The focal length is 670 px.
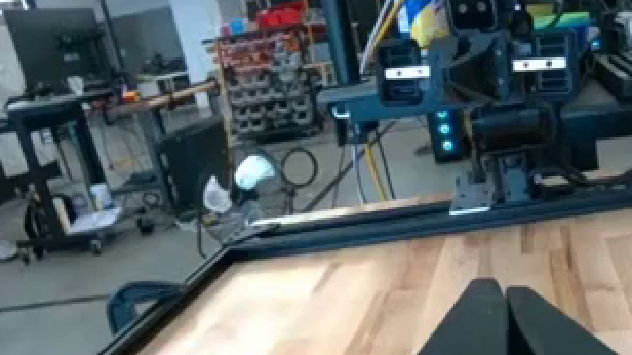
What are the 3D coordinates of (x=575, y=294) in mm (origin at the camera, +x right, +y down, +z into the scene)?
(193, 87, 468)

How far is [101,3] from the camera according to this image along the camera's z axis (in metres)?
4.782

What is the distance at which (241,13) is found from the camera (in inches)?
200.79

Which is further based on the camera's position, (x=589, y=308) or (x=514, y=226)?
(x=514, y=226)

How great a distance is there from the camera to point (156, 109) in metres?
4.607

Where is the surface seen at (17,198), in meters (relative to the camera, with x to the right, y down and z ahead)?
(-1.919, 0.142, 4.840)

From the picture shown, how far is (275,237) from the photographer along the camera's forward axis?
0.817 m

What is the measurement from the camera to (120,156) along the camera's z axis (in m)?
4.840

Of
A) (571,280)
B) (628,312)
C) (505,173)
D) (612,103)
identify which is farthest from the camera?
(612,103)

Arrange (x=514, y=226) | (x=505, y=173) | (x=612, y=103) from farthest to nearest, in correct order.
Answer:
(x=612, y=103) > (x=505, y=173) > (x=514, y=226)

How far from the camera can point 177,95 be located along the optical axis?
461.5cm

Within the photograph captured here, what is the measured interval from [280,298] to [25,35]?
394.2 cm

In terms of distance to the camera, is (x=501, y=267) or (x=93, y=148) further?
(x=93, y=148)

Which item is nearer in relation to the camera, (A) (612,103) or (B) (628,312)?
(B) (628,312)

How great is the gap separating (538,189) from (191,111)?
4399 mm

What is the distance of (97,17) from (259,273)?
166.21 inches

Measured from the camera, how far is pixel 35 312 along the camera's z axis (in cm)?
365.6

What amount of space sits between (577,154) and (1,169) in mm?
4586

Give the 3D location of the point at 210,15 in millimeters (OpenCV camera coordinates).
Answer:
(-732, -1175, 5114)

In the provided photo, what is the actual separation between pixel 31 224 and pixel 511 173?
430.9 centimetres

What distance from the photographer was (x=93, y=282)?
3.765 m

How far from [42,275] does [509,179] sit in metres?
3.861

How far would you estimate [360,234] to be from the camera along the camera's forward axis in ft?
2.395
